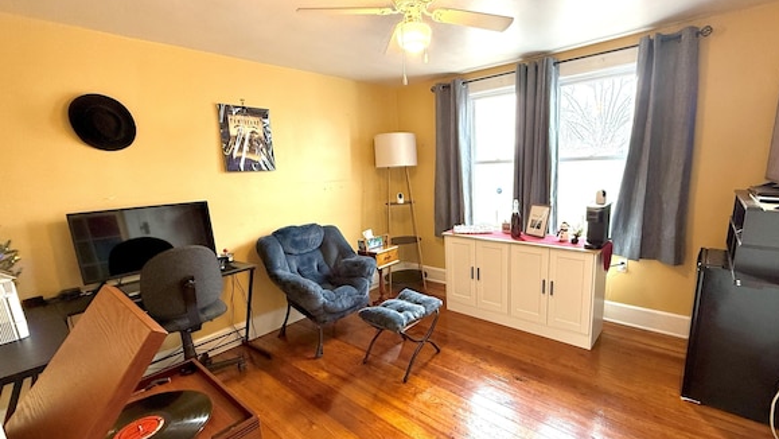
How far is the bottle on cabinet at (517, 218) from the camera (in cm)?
310.7
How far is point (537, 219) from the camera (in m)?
3.076
